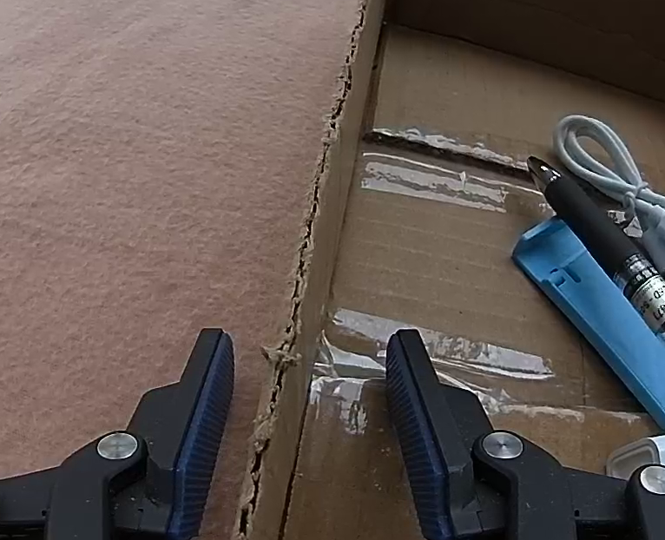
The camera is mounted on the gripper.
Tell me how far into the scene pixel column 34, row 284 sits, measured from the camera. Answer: 13 cm
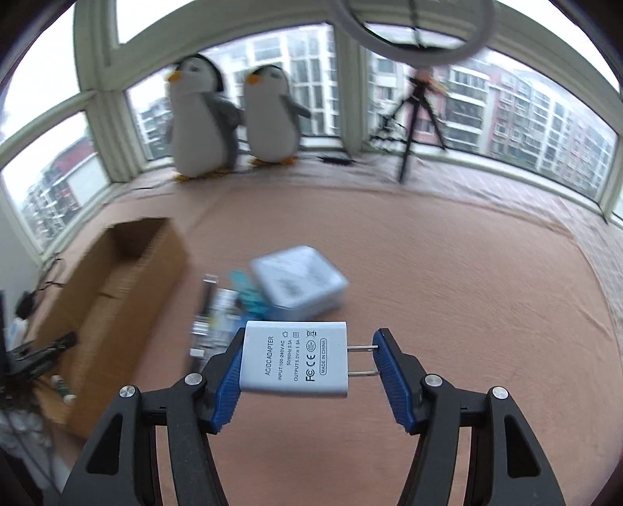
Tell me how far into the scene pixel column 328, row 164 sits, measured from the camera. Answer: 45 cm
